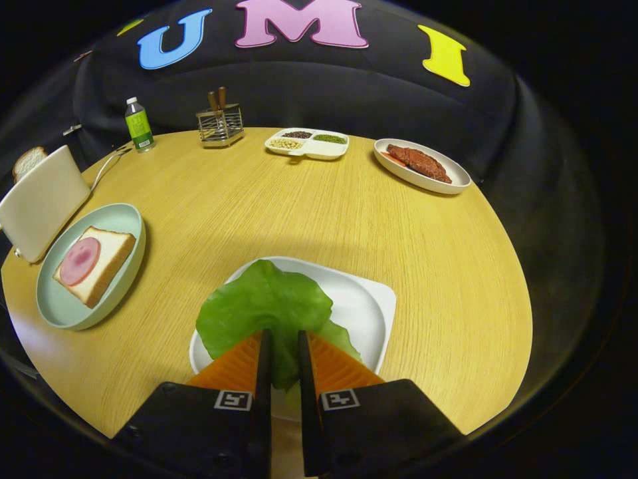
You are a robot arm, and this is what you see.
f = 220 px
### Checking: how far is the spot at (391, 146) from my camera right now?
398 millimeters.

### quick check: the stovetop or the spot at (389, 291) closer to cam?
Stovetop not found.

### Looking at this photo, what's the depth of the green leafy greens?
142 millimeters.

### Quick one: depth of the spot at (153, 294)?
160 millimeters.

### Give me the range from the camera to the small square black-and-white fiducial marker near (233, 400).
54 millimeters.

